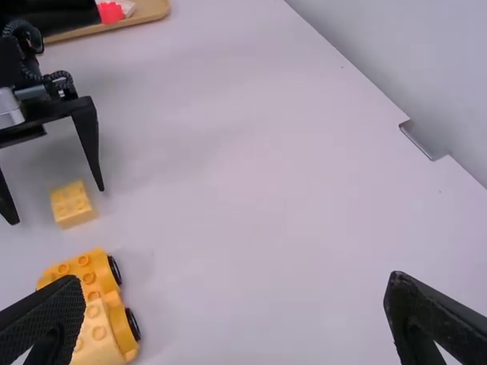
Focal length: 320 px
Q: Would lining up on the yellow studded block located at (72, 208) mean heading right?
A: no
Q: How far in front of the end effector tip, along its axis, is the yellow studded block located at (72, 208) (millimeters)? Roughly is fine. Use a full sentence.
A: Projected onto the approach axis, the distance from the fingertips to the yellow studded block located at (72, 208) comes to 176 millimetres.
